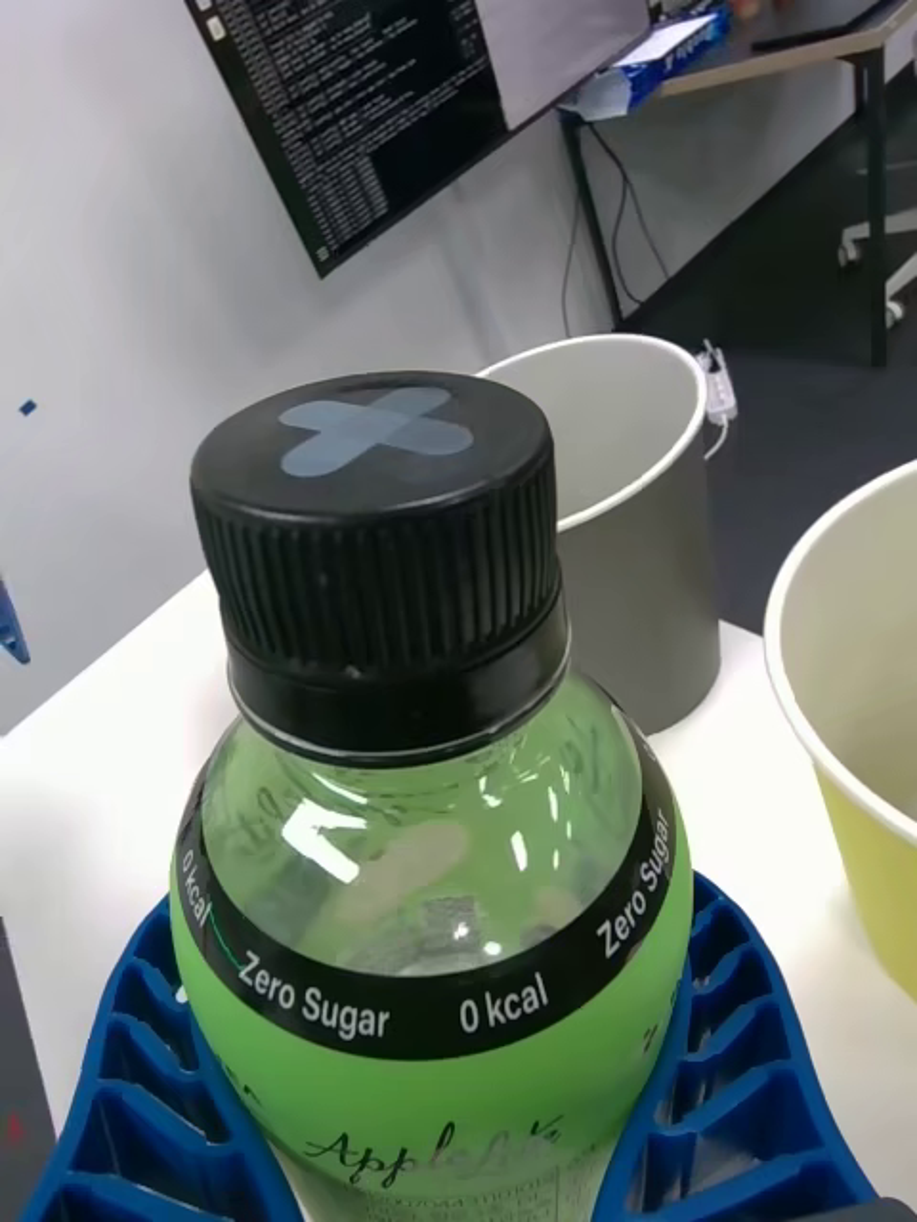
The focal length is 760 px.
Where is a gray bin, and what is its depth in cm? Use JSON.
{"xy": [633, 495], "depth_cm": 38.5}
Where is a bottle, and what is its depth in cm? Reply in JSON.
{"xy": [428, 841], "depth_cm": 8.6}
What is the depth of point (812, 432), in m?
1.805
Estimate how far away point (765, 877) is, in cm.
45.1
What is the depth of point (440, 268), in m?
2.019
